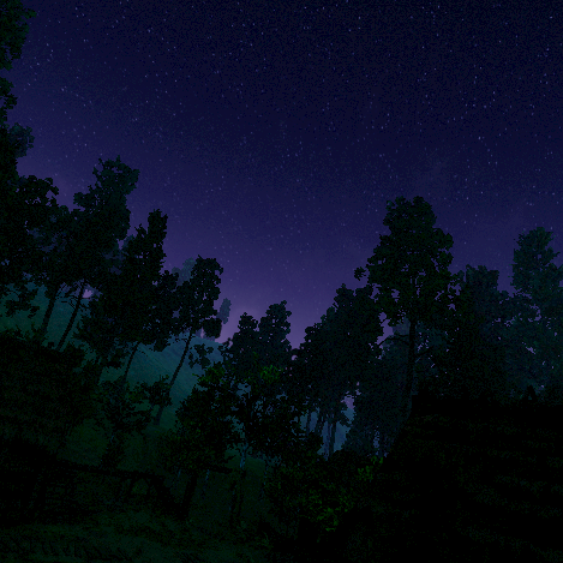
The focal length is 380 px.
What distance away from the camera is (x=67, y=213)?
6032cm

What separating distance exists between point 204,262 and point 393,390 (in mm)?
42369

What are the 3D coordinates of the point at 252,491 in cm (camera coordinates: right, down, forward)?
(-374, 2676, 5017)

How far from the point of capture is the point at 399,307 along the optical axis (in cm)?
6410

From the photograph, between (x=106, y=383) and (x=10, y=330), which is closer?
(x=10, y=330)

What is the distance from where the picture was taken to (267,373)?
40.2 metres

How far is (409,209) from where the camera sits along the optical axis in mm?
75145

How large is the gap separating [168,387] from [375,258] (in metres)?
44.1

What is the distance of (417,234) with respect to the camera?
70024mm

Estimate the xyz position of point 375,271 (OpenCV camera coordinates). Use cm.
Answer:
(1705, -187, 7148)

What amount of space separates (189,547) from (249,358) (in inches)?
2164

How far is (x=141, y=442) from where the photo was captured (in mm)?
48039

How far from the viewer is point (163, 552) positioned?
17426 millimetres

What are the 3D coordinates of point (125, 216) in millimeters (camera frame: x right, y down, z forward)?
(-27916, -11653, 66711)

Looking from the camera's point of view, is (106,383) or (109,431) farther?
(106,383)

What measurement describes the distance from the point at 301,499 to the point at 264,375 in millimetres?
15983

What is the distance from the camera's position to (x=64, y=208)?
60.0 m

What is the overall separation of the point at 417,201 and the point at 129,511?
69.6 metres

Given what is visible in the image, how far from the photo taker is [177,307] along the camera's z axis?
216 feet

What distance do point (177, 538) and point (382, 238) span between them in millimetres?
59185
